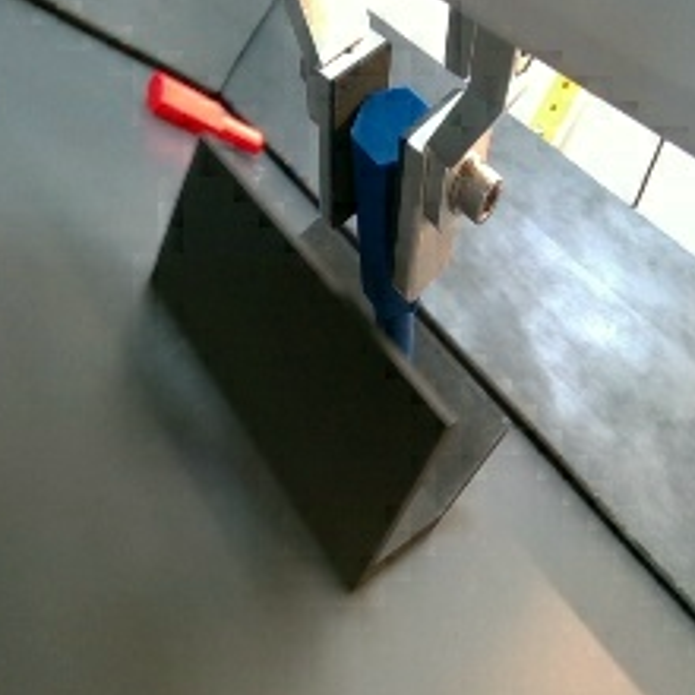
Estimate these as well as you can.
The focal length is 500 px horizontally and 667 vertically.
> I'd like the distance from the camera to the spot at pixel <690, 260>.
39.1 cm
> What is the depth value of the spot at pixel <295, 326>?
15.2 cm
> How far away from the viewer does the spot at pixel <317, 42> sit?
12.2 cm
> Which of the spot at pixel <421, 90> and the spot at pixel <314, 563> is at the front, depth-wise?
the spot at pixel <314, 563>
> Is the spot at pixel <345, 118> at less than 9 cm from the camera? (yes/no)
no
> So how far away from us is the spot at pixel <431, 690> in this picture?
13.3 cm
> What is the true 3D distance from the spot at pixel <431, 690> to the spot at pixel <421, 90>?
44.3 cm
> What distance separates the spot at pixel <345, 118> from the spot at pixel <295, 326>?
4.9 cm
